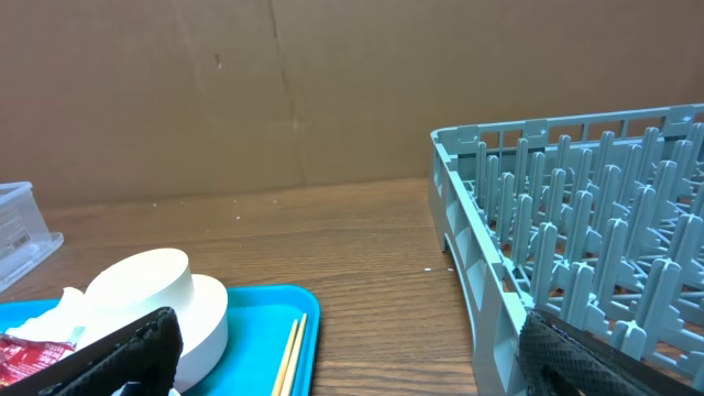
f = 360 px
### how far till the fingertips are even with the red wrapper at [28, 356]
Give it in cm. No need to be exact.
15

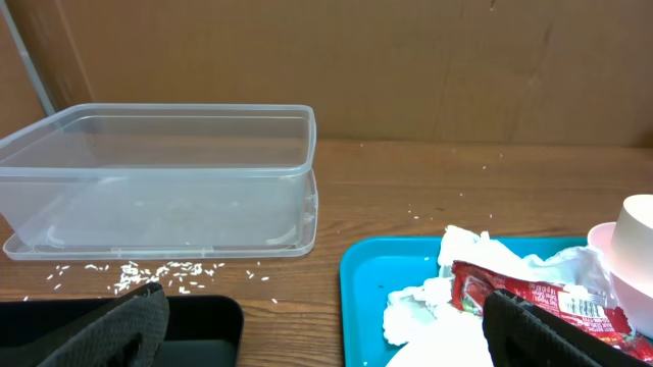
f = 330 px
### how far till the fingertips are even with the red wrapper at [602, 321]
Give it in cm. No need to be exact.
12

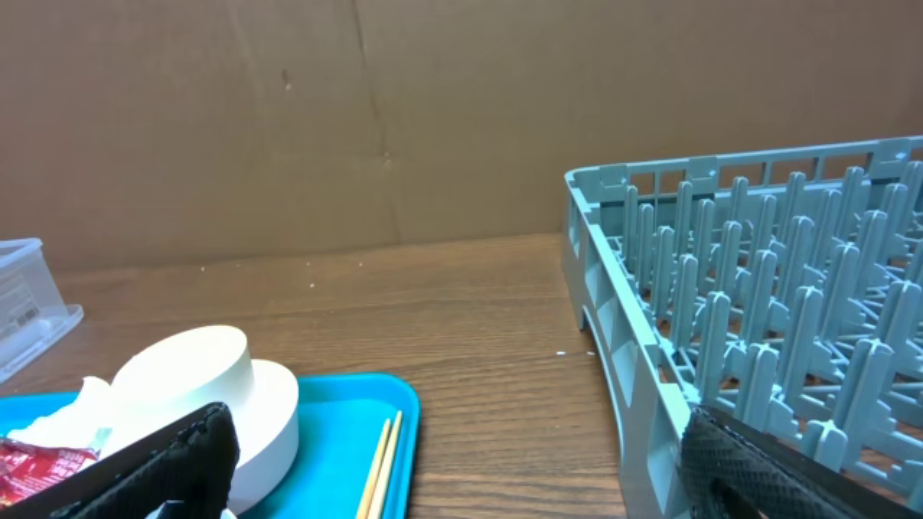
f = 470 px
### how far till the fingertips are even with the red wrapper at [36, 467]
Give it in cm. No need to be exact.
15

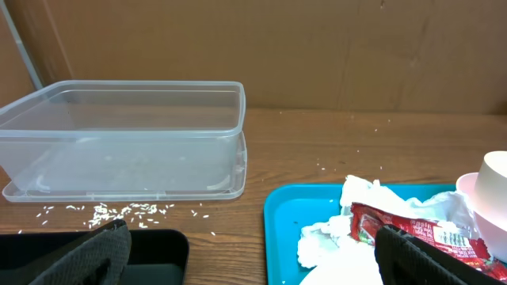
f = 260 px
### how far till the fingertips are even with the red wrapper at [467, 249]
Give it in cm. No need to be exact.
12

